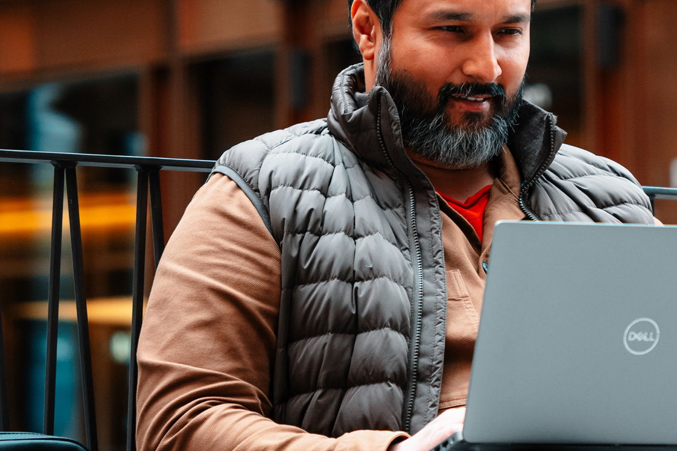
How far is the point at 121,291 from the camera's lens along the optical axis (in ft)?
70.4

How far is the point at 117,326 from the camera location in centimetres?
2096

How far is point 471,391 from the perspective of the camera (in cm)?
370

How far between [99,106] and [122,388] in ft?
7.38

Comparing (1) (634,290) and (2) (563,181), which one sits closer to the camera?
(1) (634,290)

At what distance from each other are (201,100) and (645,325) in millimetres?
17232

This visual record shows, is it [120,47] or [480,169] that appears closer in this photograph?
[480,169]

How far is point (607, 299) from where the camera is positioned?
383cm

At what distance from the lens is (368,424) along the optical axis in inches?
176

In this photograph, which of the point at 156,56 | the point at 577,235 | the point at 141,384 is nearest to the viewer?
the point at 577,235

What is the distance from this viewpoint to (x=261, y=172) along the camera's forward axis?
475cm

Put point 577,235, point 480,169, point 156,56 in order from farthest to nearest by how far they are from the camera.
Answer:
point 156,56, point 480,169, point 577,235

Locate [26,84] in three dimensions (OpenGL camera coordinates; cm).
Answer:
(-258, 116, -2277)

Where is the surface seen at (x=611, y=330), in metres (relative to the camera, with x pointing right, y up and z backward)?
(0.38, -0.14, -3.83)

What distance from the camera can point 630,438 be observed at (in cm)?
389

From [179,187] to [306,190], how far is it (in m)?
15.5

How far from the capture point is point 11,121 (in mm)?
23207

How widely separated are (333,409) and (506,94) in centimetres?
84

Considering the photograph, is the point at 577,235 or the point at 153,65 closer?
the point at 577,235

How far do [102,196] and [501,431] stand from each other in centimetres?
1836

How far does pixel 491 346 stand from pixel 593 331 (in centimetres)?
17

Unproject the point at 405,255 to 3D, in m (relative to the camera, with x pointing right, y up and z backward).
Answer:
(0.11, -0.05, -4.72)

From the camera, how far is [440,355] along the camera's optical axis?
4.59 meters
